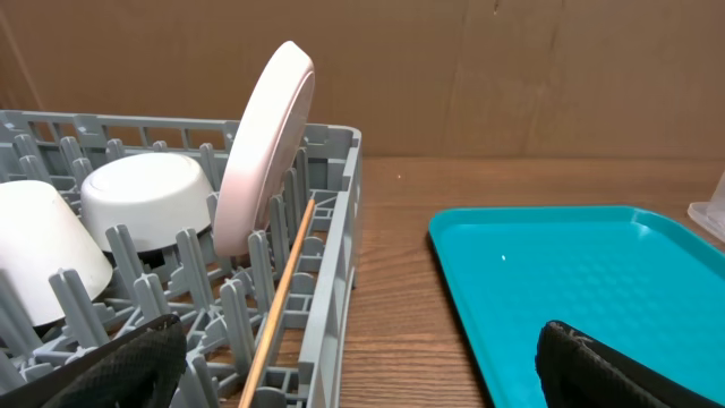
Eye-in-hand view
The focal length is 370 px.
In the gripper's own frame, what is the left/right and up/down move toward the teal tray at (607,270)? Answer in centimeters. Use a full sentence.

The in-plane displacement from the gripper axis to the teal tray at (607,270) amounts to 25.5 centimeters to the right and 15.6 centimeters down.

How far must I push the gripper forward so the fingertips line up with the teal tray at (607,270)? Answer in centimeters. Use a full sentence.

In the pointing direction, the distance still to close between the jaws and the teal tray at (607,270) is 24.2 centimeters.

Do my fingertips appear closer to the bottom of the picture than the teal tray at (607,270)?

Yes.

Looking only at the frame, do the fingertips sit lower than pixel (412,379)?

No.

